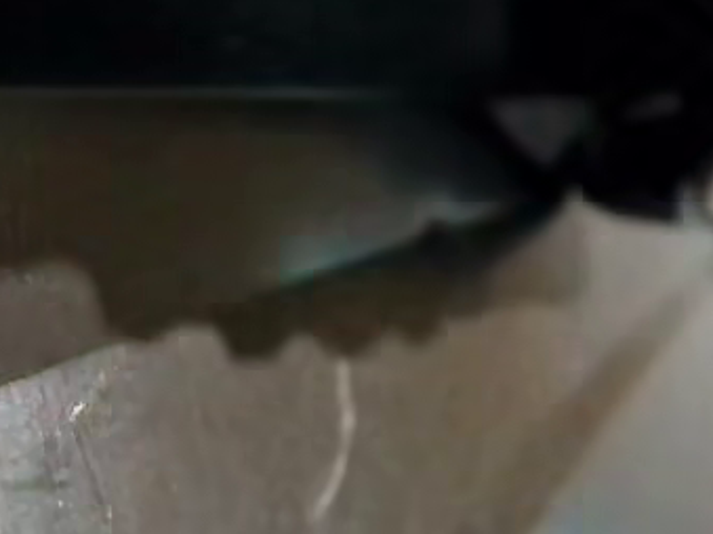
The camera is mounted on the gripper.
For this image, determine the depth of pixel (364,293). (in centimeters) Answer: 11.5 centimeters
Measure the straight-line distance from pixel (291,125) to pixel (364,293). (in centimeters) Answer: 3.4 centimeters
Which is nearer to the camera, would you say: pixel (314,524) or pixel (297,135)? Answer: Pixel (314,524)
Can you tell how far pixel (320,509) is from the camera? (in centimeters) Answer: 6.8 centimeters
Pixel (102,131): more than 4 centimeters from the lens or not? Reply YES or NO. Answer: YES
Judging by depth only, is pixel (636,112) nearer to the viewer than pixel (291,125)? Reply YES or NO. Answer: YES
